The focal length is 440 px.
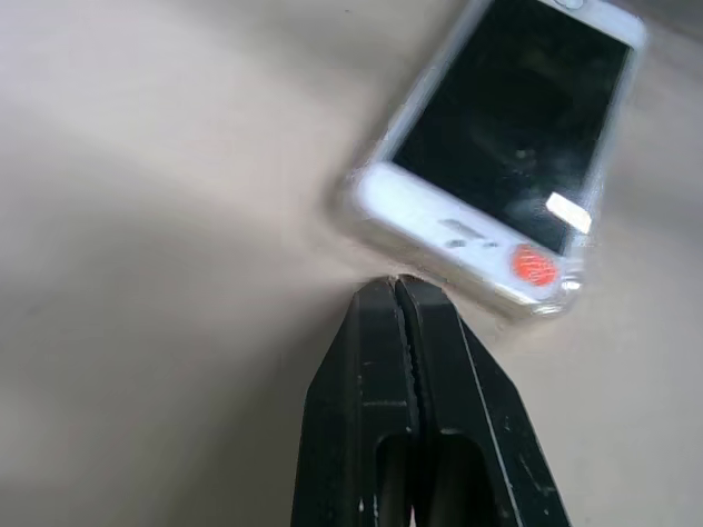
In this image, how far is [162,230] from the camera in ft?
0.33

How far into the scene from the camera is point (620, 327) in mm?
111

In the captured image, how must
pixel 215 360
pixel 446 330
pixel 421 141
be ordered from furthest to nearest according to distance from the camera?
1. pixel 421 141
2. pixel 215 360
3. pixel 446 330

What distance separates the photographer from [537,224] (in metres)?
0.11

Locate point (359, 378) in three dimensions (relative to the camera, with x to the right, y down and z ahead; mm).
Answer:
(1, 17, 63)

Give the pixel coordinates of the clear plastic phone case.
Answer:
(547, 307)

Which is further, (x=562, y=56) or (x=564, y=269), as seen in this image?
(x=562, y=56)

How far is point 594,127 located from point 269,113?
0.10 meters

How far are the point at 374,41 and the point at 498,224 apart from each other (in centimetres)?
7.1

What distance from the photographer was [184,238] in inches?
3.99

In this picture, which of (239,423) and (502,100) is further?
(502,100)

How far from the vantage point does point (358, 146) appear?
0.12 m

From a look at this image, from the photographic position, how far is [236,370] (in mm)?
91

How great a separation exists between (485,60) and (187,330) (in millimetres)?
113

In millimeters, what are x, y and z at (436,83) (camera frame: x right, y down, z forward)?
(24, -51, 125)

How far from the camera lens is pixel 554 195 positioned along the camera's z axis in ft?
0.38

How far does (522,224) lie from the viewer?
0.11m
